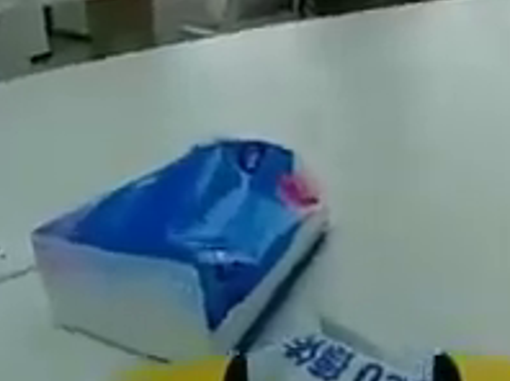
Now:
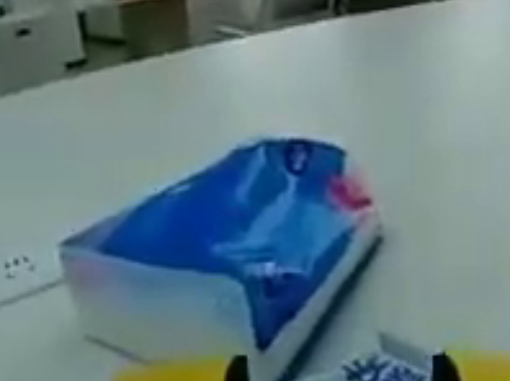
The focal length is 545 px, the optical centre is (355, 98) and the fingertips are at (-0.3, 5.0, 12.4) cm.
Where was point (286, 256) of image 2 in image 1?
[236, 246]
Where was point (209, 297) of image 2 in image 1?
[169, 282]
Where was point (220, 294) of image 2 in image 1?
[178, 279]
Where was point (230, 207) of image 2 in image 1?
[189, 200]
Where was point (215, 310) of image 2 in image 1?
[174, 294]
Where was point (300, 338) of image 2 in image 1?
[248, 320]
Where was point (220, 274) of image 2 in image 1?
[177, 260]
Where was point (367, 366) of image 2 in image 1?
[305, 344]
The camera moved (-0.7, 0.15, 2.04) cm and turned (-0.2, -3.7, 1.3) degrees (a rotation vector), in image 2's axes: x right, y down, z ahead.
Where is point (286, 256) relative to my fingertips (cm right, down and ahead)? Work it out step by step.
In image 1: (236, 246)
Lens distortion: too large to triangulate
Estimated depth: about 21.0 cm
Right of the camera: about -2.8 cm
Down from the camera: about 6.3 cm
From the fingertips = (right, down, depth) - fingertips = (-2.8, 6.3, 21.0) - (-0.3, 5.0, 12.4) = (-2.5, 1.3, 8.6) cm
Would the fingertips close on that exact spot? no
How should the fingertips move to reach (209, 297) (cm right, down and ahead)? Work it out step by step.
In image 1: (169, 282)
Lens distortion: too large to triangulate
Estimated depth: about 19.0 cm
Right of the camera: about -5.5 cm
Down from the camera: about 7.5 cm
From the fingertips = (right, down, depth) - fingertips = (-5.5, 7.5, 19.0) - (-0.3, 5.0, 12.4) = (-5.2, 2.5, 6.6) cm
Would the fingertips close on that exact spot? no
